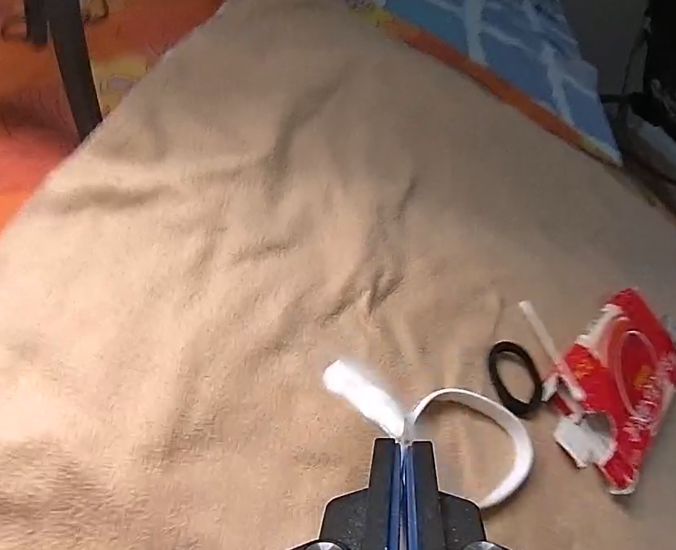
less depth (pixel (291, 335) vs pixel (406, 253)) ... pixel (291, 335)
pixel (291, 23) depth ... 37.5 cm
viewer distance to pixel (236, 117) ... 28.9 cm
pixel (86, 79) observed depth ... 22.0 cm
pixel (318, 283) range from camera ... 24.8 cm
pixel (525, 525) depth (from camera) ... 21.4 cm
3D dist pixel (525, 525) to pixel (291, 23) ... 39.0 cm
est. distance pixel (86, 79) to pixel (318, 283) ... 16.2 cm
